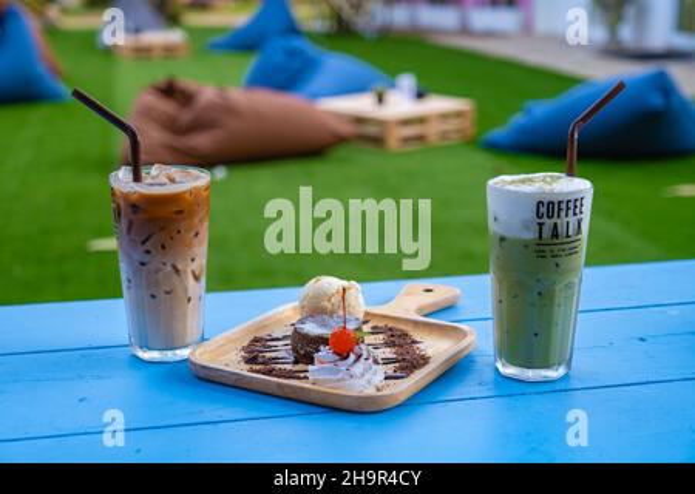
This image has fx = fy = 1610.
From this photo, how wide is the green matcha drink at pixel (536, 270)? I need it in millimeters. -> Roughly 67 millimeters.
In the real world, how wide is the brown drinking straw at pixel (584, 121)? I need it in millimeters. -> Something like 7 millimeters.
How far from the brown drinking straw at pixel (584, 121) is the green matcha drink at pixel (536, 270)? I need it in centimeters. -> Roughly 11.6 centimeters in a straight line.
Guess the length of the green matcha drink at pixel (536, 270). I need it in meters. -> 0.153 meters or so.
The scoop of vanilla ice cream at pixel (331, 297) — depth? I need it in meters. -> Roughly 1.266 meters from the viewpoint.
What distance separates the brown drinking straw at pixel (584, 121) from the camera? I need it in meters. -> The brown drinking straw at pixel (584, 121) sits about 1.183 meters away.
